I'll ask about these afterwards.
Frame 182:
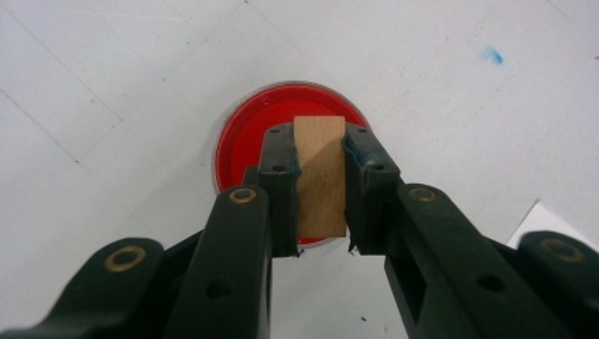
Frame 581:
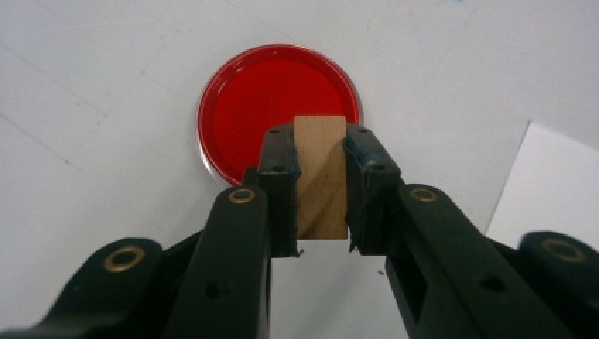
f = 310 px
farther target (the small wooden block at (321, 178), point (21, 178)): point (21, 178)
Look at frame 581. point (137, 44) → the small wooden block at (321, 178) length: 138mm
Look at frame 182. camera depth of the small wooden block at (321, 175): 98mm
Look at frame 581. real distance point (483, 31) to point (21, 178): 255mm
